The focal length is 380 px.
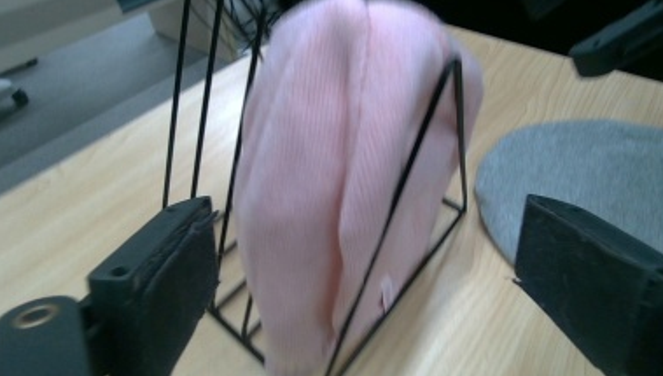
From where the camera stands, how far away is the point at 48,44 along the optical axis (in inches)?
43.38

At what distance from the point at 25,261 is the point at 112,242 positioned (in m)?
0.067

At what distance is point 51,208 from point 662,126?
58.5 centimetres

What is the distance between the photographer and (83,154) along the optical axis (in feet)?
1.243

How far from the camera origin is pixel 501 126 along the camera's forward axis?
1.270 ft

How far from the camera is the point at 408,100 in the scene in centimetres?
12.5

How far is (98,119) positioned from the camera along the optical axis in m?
1.388

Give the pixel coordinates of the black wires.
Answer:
[397, 196]

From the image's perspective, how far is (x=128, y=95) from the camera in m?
1.488

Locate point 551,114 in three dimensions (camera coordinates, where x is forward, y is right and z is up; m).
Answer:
(0.400, 0.231, 0.077)

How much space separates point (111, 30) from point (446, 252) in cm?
215.9

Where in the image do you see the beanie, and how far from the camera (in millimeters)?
(348, 160), 134 millimeters

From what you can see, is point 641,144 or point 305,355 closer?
point 305,355

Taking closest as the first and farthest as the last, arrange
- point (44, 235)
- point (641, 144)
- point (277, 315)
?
point (277, 315)
point (44, 235)
point (641, 144)

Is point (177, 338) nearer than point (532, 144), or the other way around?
point (177, 338)

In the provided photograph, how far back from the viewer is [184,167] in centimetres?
36.2

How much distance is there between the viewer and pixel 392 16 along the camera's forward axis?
125 mm

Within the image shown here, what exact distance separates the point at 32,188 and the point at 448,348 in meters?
0.385

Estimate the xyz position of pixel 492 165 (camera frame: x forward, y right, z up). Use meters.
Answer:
(0.335, 0.141, 0.020)
